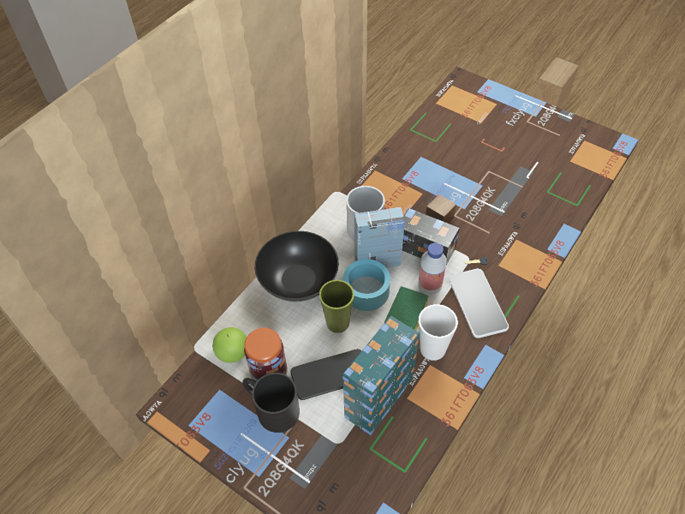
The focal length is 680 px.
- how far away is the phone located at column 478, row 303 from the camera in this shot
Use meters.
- 1.42 m
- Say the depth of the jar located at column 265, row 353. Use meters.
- 1.24 m
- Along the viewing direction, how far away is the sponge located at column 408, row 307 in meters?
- 1.38 m
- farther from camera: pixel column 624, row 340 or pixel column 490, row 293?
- Pixel column 624, row 340
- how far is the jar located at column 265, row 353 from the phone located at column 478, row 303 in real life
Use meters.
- 0.47 m
